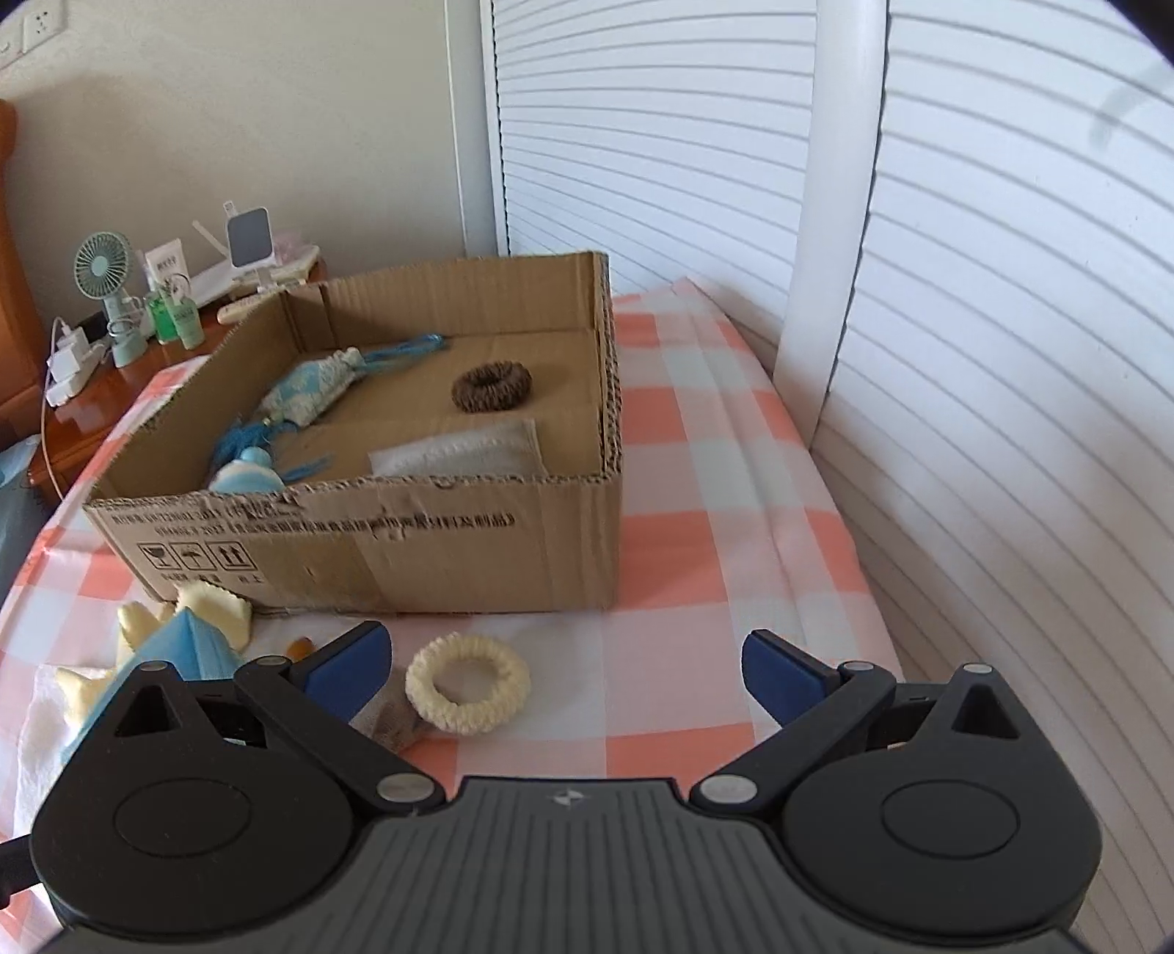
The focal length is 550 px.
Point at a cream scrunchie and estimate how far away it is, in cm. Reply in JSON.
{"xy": [475, 717], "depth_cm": 18.4}
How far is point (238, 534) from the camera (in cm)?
19.5
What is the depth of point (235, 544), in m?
0.198
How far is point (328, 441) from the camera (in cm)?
30.2
